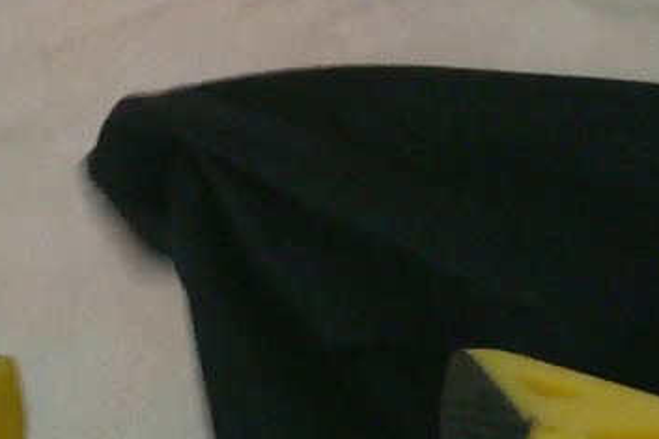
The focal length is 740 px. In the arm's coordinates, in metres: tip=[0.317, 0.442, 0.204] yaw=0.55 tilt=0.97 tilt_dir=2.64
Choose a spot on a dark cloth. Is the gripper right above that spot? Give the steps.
Dark cloth: pixel (357, 223)
Spot straight below the gripper: (577, 375)
Gap right in the image ~ -0.062 m
Gap up in the image ~ 0.053 m
Image right, in the arm's axes = (cos(yaw), sin(yaw)) = (cos(0.55), sin(0.55)) = (0.853, 0.523)
Image up, in the arm's axes = (-sin(yaw), cos(yaw)) = (-0.523, 0.853)
Move = gap right * image right + gap up * image up = -0.062 * (0.853, 0.523) + 0.053 * (-0.523, 0.853) = (-0.081, 0.013) m
New position = tip + move = (0.317, 0.442) + (-0.081, 0.013) = (0.236, 0.455) m
Distance to move = sqrt((-0.081)**2 + 0.013**2) = 0.082 m
Lined up (within 0.02 m)? 0.082 >= 0.02, so no
